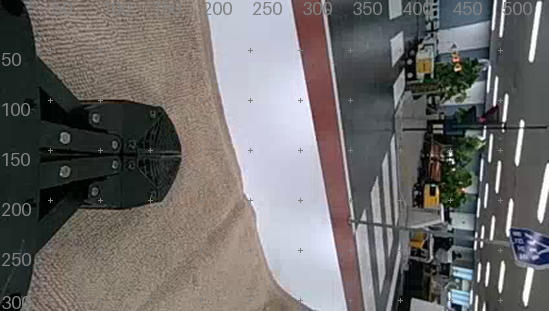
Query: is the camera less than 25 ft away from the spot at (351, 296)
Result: yes
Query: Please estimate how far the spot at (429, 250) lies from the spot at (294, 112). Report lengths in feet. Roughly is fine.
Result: 29
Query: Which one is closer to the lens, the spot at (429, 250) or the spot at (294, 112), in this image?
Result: spot at (294, 112)
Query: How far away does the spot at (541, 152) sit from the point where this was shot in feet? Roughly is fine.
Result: 18
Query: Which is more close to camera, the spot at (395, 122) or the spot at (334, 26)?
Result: spot at (334, 26)
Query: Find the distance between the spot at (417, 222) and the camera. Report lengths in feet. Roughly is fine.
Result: 22
